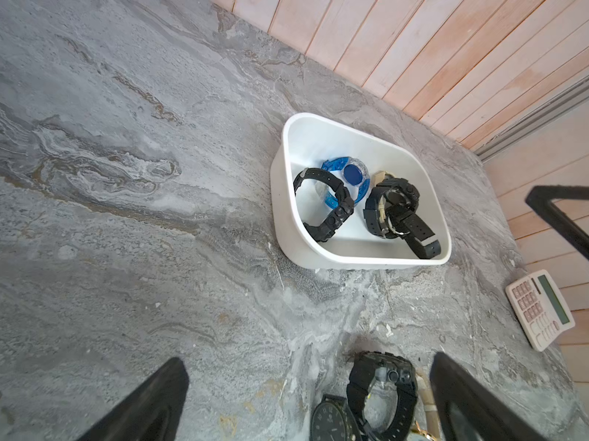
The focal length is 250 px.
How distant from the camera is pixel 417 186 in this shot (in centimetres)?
35.0

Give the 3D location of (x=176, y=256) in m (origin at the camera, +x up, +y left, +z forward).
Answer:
(-0.029, 0.100, 0.218)

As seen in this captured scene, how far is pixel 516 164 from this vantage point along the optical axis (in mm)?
646

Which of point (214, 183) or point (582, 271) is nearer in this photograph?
point (214, 183)

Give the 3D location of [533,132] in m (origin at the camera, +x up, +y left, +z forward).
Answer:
(0.219, -0.633, 0.622)

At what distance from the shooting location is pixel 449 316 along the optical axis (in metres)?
0.36

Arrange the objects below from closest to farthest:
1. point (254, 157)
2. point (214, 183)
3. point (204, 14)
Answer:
point (214, 183) < point (254, 157) < point (204, 14)

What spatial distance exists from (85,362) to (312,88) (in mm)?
415

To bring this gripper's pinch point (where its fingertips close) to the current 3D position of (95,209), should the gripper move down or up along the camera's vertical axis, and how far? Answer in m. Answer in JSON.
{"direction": "up", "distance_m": 0.060}

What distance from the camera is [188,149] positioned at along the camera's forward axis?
0.26m

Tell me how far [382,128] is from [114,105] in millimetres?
415

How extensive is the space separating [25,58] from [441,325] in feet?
1.73

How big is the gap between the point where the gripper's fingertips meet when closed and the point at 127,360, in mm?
152

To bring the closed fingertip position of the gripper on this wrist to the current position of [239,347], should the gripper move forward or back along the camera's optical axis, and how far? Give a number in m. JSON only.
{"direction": "forward", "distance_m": 0.118}

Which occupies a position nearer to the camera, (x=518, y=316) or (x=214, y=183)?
(x=214, y=183)

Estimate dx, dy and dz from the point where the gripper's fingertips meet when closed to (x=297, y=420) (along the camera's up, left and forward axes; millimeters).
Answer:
(-110, 2, 117)

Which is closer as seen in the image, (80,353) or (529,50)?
(80,353)

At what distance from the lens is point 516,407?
0.35 m

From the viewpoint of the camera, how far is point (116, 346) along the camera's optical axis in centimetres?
17.7

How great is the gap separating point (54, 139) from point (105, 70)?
8.9cm

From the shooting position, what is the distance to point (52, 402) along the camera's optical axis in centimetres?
15.4

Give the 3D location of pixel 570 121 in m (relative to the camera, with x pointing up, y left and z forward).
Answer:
(0.225, -0.669, 0.565)

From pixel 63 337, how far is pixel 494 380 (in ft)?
1.67

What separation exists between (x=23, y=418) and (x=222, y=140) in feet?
0.81

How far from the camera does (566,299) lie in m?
0.53

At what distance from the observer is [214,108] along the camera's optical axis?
0.982 feet

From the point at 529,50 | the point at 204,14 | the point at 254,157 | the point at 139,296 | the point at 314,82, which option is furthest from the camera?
the point at 529,50
